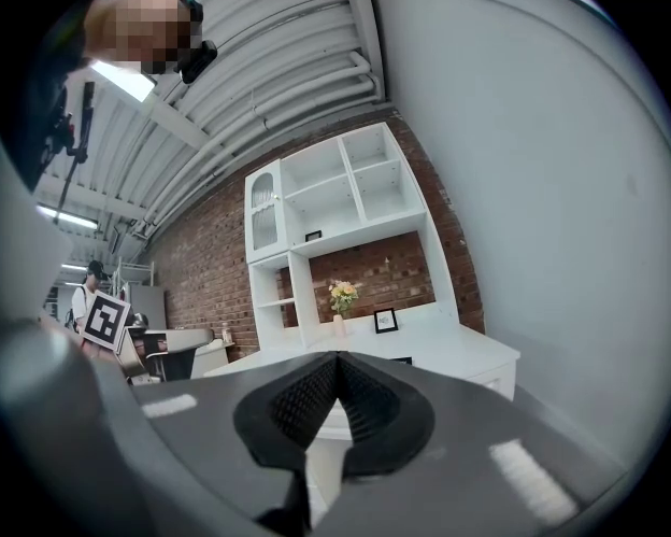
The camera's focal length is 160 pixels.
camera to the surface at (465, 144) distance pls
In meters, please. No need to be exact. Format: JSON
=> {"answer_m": 0.56}
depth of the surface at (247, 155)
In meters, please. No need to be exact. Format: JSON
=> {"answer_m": 1.40}
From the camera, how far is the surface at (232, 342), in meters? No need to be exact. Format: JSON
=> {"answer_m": 1.18}
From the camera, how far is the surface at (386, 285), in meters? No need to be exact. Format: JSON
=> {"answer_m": 0.95}
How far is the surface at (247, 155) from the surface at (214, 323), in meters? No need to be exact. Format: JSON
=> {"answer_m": 1.72}
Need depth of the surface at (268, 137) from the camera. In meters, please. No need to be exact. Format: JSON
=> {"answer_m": 1.25}
